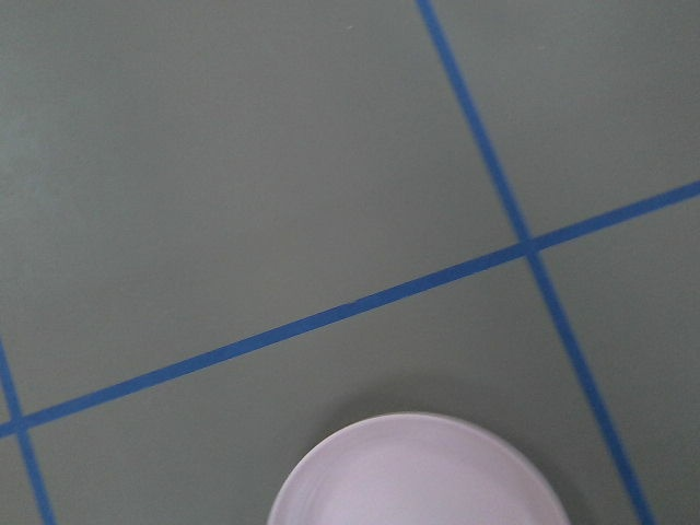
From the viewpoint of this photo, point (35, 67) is 40.9 cm away.
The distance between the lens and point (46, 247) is 39.3 cm.
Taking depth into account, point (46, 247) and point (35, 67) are 14.9 cm apart.
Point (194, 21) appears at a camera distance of 40.0 cm.
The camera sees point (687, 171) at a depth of 35.7 cm.
